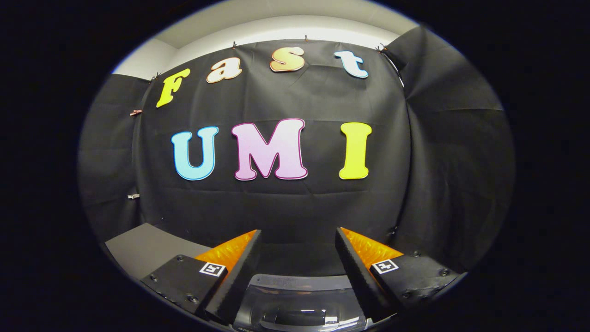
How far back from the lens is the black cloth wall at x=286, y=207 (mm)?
719 millimetres
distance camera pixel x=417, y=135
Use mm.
627 millimetres
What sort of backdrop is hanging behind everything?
It is a black cloth hung up like a curtain.
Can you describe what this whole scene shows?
A round fisheye view shows a dark cloth backdrop with colourful letters spelling "Fast UMI" in two rows. Two black gripper fingers with orange inner parts and small black-and-white square markers reach in from the bottom. A pale wall and ceiling can be seen above the cloth.
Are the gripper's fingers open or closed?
Open, with a gap between them
